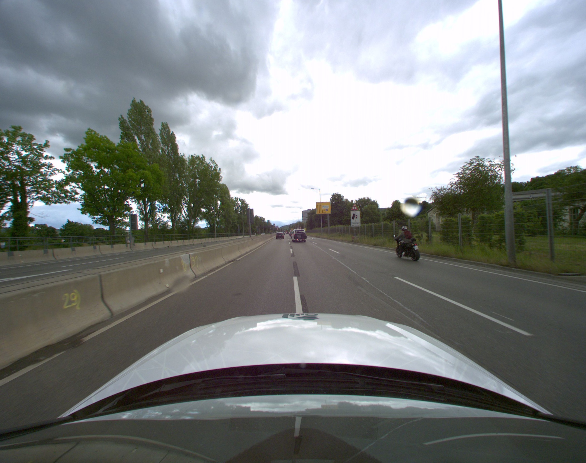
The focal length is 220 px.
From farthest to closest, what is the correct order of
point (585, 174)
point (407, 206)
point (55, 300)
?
point (407, 206) > point (585, 174) > point (55, 300)

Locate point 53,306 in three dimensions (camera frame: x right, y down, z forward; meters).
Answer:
(-3.59, 1.11, 3.23)

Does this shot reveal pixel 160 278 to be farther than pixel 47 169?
No

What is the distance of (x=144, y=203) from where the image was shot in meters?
29.4

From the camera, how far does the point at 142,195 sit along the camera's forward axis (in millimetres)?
25278

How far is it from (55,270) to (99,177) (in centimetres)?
1917

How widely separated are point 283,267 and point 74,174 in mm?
30171

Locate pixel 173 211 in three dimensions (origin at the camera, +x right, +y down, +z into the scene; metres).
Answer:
(-20.89, -3.07, 37.13)

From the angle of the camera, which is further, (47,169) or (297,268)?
(47,169)

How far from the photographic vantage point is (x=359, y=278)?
22.9ft

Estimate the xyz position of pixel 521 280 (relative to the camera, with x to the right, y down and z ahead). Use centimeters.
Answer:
(633, 140, 619)

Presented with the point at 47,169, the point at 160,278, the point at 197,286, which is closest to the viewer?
the point at 160,278

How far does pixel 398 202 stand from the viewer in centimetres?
6809

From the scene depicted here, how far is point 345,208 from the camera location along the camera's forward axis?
7437cm

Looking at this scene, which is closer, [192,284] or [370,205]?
[192,284]

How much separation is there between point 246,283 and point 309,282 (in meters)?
1.89

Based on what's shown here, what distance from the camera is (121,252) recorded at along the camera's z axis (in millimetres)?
19677

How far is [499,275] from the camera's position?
6751 millimetres

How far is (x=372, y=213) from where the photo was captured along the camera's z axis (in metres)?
72.8

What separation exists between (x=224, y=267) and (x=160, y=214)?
4405cm

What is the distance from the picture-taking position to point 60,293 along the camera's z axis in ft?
11.0

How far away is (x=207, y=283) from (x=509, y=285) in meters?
8.26

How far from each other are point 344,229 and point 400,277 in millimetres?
35435
